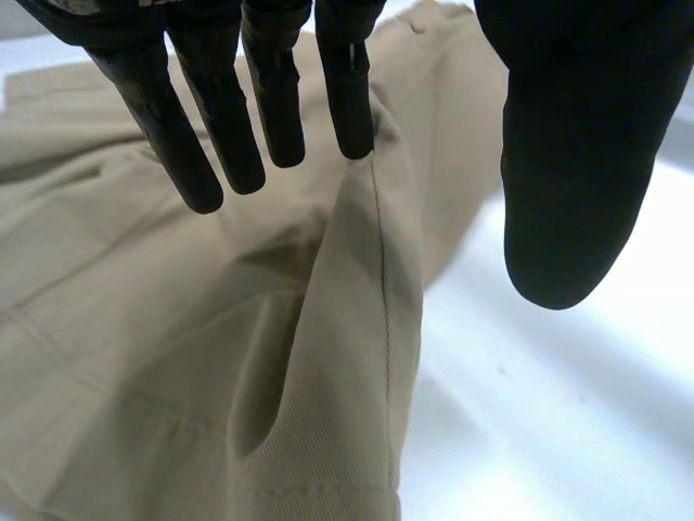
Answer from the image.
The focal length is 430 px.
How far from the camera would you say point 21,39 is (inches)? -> 24.1 in
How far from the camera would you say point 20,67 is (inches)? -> 21.2 in
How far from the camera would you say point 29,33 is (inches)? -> 24.3 in
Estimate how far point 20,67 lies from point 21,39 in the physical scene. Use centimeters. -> 12.0 cm
